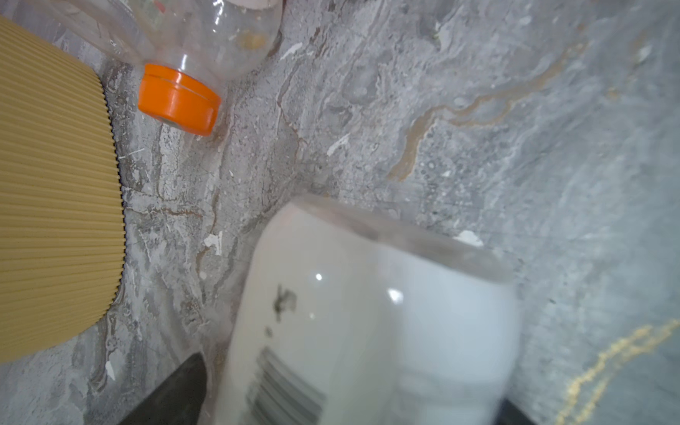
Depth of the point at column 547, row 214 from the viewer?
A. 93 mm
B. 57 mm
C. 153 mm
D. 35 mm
A

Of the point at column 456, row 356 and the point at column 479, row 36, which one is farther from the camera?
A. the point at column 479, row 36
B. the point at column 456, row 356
A

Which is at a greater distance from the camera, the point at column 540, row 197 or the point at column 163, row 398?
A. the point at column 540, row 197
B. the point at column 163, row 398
A

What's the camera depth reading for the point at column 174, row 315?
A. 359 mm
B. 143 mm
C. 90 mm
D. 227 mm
B

